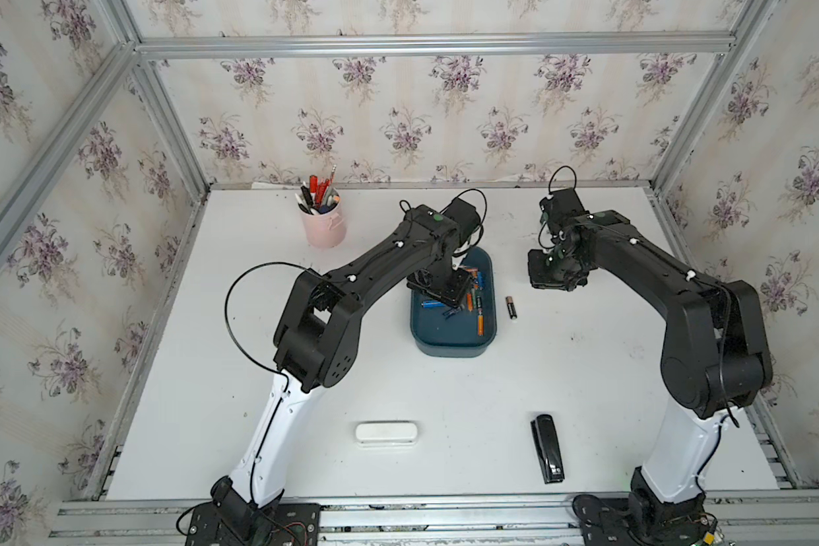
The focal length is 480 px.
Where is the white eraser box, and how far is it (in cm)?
(378, 432), 80.9 cm
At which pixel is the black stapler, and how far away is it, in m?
(546, 441), 0.807 m
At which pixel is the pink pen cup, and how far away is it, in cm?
(329, 228), 103.9 cm
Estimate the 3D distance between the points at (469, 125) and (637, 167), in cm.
47.1
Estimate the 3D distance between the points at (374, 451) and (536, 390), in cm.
31.6
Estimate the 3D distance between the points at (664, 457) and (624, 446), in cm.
23.6
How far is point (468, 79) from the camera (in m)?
1.063
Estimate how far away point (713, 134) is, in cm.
107.8
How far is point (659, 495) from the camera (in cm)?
64.2
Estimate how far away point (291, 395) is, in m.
0.605
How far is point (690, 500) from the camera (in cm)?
64.3
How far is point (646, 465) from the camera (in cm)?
65.9
